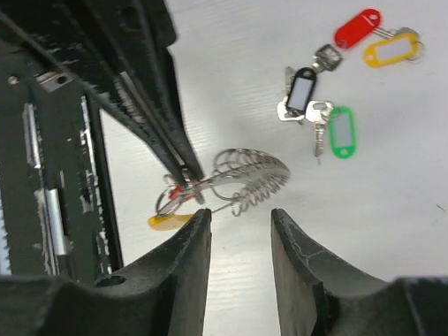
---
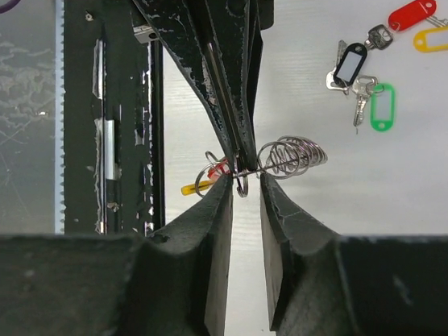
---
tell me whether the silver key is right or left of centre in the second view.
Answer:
right
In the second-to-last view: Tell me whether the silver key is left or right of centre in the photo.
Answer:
right
